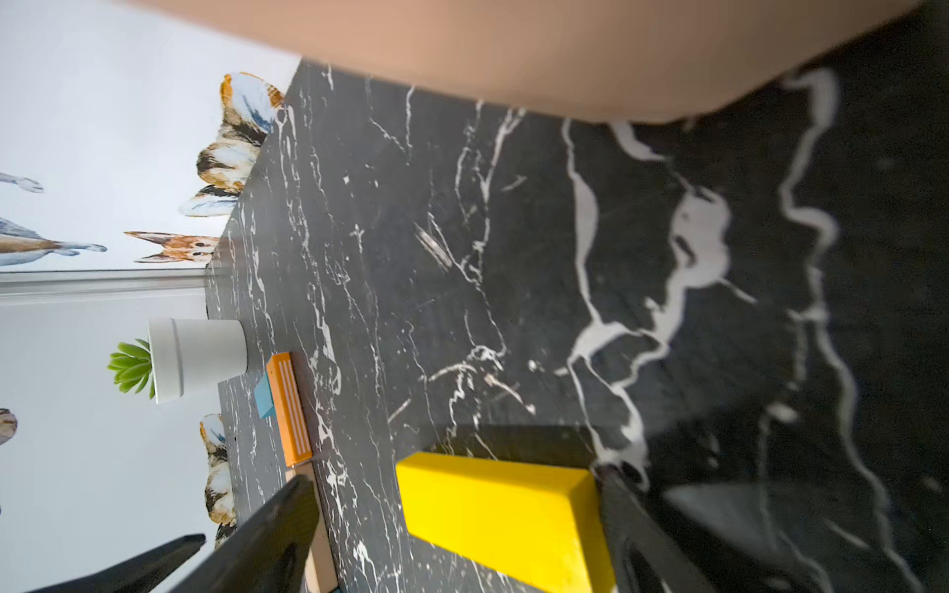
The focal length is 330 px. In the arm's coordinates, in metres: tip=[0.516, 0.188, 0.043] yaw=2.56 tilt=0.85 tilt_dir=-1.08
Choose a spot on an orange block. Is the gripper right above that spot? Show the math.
Orange block: at (294, 437)
Spot straight below the gripper: (511, 457)
Offset right in the image ≈ -0.210 m
Offset up in the image ≈ -0.069 m (measured in the arm's xy plane; from this camera angle, the point appears above the landing spot)
Image right, in the arm's axes = (cos(yaw), sin(yaw)) = (cos(2.56), sin(2.56)) = (-0.836, 0.549)
Image up, in the arm's axes = (-sin(yaw), cos(yaw)) = (-0.549, -0.836)
Move = offset right * image right + offset up * image up = -0.210 * (-0.836, 0.549) + (-0.069) * (-0.549, -0.836) = (0.213, -0.058) m
Goal = tip + move = (0.516, 0.188) + (0.213, -0.058) = (0.729, 0.130) m
Distance to move = sqrt(0.213^2 + (-0.058)^2) = 0.221 m
Lined up (within 0.02 m)? 0.221 >= 0.02, so no
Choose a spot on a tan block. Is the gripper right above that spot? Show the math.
Tan block: at (321, 569)
Spot straight below the gripper: (511, 457)
Offset right in the image ≈ -0.170 m
Offset up in the image ≈ -0.151 m
Image right, in the arm's axes = (cos(yaw), sin(yaw)) = (cos(2.56), sin(2.56)) = (-0.836, 0.549)
Image up, in the arm's axes = (-sin(yaw), cos(yaw)) = (-0.549, -0.836)
Move = offset right * image right + offset up * image up = -0.170 * (-0.836, 0.549) + (-0.151) * (-0.549, -0.836) = (0.225, 0.033) m
Goal = tip + move = (0.516, 0.188) + (0.225, 0.033) = (0.741, 0.221) m
Distance to move = sqrt(0.225^2 + 0.033^2) = 0.227 m
Lined up (within 0.02 m)? 0.227 >= 0.02, so no
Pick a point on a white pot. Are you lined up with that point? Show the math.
White pot: at (199, 349)
Spot straight below the gripper: (511, 457)
Offset right in the image ≈ -0.405 m
Offset up in the image ≈ -0.030 m (measured in the arm's xy plane; from this camera angle, the point appears above the landing spot)
Image right, in the arm's axes = (cos(yaw), sin(yaw)) = (cos(2.56), sin(2.56)) = (-0.836, 0.549)
Image up, in the arm's axes = (-sin(yaw), cos(yaw)) = (-0.549, -0.836)
Move = offset right * image right + offset up * image up = -0.405 * (-0.836, 0.549) + (-0.030) * (-0.549, -0.836) = (0.355, -0.197) m
Goal = tip + move = (0.516, 0.188) + (0.355, -0.197) = (0.871, -0.009) m
Distance to move = sqrt(0.355^2 + (-0.197)^2) = 0.406 m
Lined up (within 0.02 m)? 0.406 >= 0.02, so no
